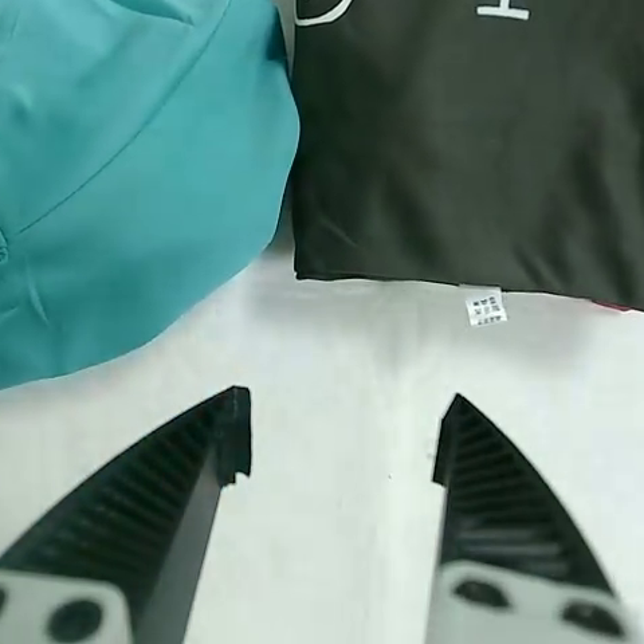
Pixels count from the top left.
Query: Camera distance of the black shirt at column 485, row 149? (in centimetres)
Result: The black shirt at column 485, row 149 sits about 21.7 cm away.
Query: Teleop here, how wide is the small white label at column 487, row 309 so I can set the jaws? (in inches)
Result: I'd estimate 0.5 in.
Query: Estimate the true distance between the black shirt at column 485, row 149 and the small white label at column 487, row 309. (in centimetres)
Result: Around 5.7 cm.
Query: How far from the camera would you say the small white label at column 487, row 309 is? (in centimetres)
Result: About 21.8 cm from the camera.
